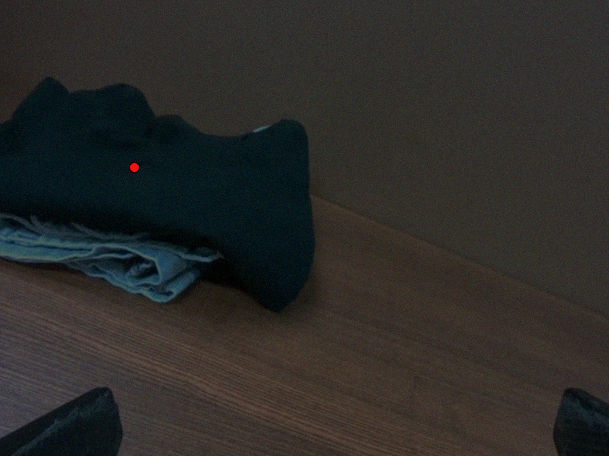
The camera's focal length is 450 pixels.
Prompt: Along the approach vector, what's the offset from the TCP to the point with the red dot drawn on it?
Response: ~11.4 inches

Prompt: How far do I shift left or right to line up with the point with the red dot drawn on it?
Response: Left: 6.7 inches

